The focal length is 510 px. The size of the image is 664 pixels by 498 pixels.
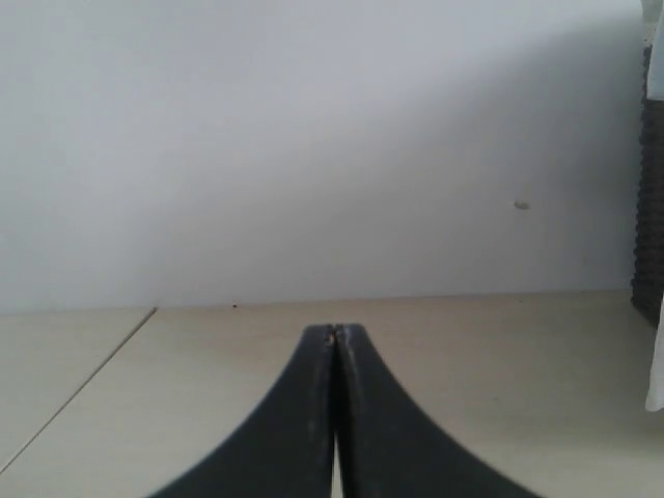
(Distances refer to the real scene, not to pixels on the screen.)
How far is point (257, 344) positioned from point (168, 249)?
0.204 metres

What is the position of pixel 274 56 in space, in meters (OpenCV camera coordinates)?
(-0.067, -0.203, 0.614)

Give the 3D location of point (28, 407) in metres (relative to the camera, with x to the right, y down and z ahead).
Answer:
(-0.324, 0.195, 0.554)

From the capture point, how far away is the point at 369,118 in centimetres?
63.1

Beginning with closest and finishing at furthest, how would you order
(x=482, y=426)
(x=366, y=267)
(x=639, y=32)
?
(x=482, y=426), (x=639, y=32), (x=366, y=267)

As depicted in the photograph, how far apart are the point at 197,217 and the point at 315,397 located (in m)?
0.649

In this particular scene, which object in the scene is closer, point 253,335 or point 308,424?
point 308,424

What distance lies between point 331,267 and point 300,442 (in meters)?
0.642

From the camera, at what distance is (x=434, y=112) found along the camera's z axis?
620mm

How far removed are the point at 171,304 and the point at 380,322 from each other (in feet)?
1.043

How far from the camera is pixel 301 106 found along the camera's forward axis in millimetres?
634

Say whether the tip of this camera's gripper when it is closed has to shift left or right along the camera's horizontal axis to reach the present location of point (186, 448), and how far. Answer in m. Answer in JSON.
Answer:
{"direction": "left", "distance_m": 0.131}

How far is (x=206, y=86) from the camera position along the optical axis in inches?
25.09

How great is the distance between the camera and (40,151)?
0.693 meters

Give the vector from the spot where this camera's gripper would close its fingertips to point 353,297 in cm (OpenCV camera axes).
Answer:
(3.1, 6.9, 60.5)

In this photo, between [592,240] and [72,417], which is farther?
[592,240]

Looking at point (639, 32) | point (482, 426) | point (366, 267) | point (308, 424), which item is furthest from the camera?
point (366, 267)

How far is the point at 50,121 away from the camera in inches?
26.62

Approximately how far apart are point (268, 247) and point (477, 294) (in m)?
0.296

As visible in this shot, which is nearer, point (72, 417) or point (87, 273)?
point (72, 417)

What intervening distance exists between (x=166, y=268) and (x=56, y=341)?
0.558 ft

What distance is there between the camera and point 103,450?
1.557 ft

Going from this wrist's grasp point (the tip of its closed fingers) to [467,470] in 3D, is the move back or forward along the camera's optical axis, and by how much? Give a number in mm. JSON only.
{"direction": "back", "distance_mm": 56}

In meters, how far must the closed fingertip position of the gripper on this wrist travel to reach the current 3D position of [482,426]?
0.386

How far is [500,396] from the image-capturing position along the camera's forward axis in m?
0.491

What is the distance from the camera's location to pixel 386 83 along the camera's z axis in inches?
24.14

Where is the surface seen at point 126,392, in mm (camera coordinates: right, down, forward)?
(-223, 182, 562)
